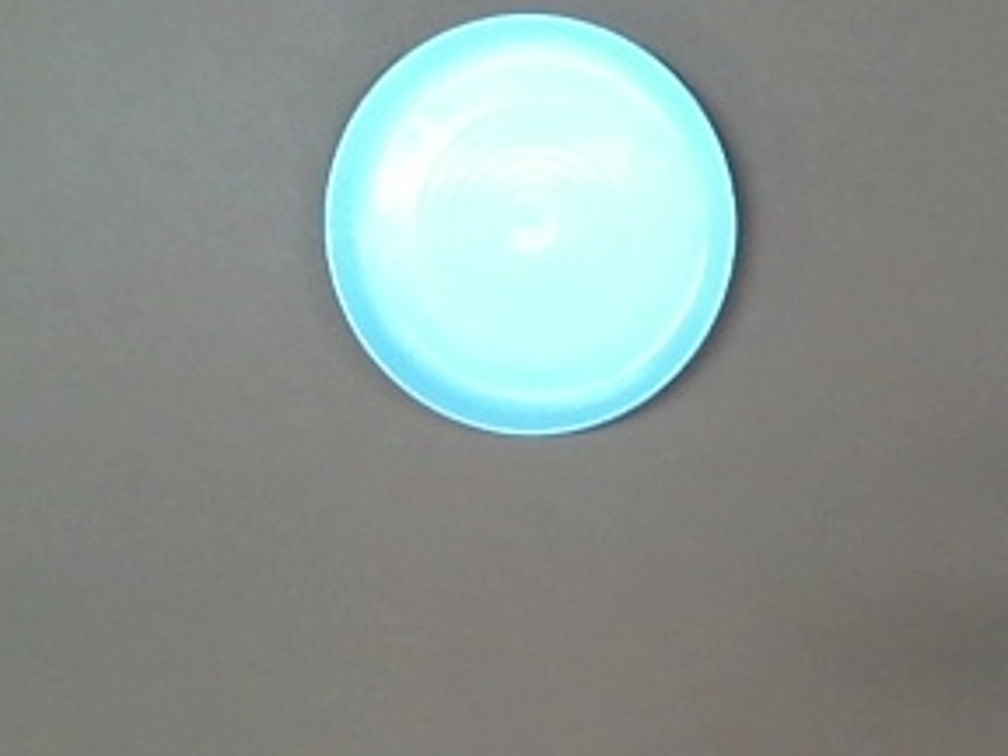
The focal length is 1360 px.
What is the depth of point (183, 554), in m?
0.659
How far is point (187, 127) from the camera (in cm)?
62.6
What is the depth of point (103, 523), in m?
0.660
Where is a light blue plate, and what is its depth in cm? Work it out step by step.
Location: (533, 215)
Endpoints: (530, 15), (530, 432)
Size in the image = 432 − 15 = 417 px
True size ≈ 18.4 cm
Depth = focal length × true size / size in the image = 1360 × 18.4 / 417 = 60.0 cm
